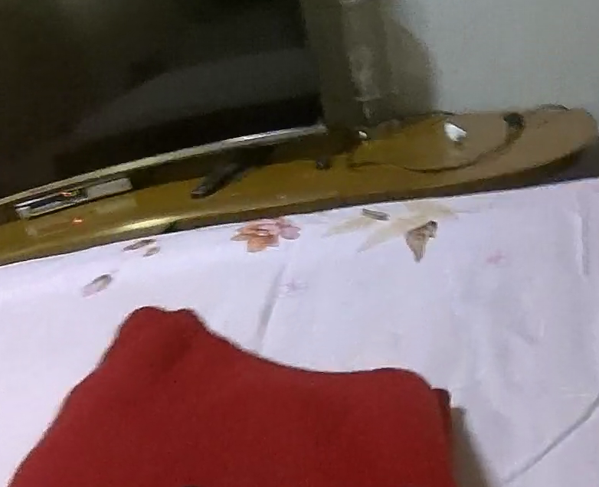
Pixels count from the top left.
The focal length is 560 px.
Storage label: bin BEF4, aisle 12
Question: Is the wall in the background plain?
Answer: Yes, it looks plain.

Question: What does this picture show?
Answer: A red cloth item lies on a pale patterned sheet, with a dark screen on a brown wooden surface behind it.

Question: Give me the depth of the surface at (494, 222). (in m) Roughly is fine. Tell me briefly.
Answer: 0.48 meters or so.

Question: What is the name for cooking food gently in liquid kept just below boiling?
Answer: Simmering

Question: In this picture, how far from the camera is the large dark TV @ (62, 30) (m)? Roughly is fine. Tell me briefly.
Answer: Roughly 0.96 meters from the viewpoint.

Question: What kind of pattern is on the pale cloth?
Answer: It has a scattered pattern of flowers and leaves.

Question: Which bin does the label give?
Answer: Bin BEF4

